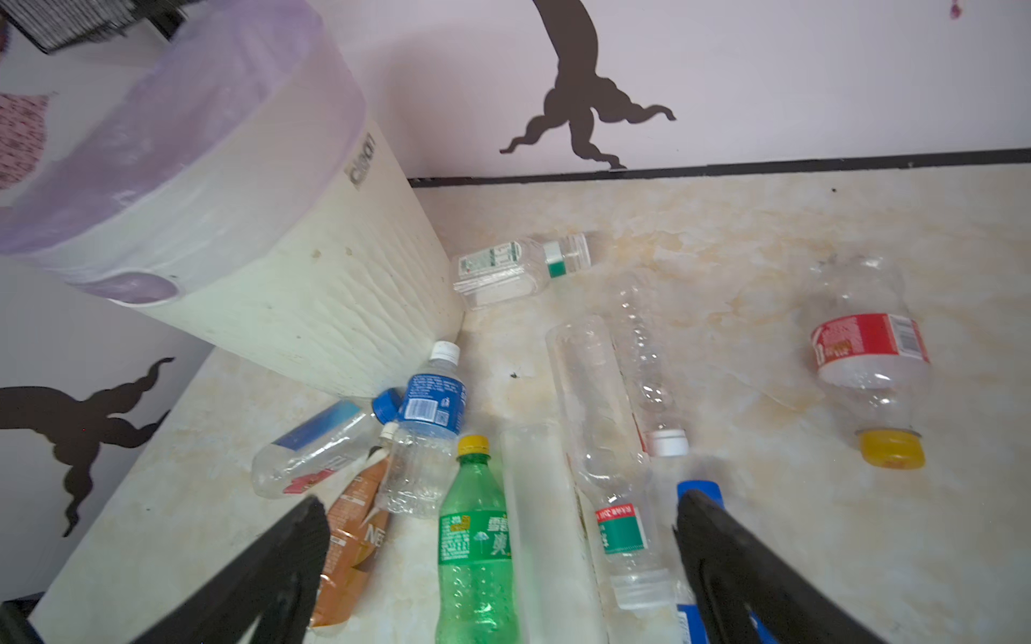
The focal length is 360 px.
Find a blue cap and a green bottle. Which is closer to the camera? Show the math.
Blue cap: pixel (388, 401), depth ~ 39.3 cm
Green bottle: pixel (474, 551), depth ~ 27.4 cm
Depths: 27.4 < 39.3
Closer to the camera: green bottle
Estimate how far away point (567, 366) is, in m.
0.328
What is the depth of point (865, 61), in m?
0.370
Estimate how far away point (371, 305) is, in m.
0.320
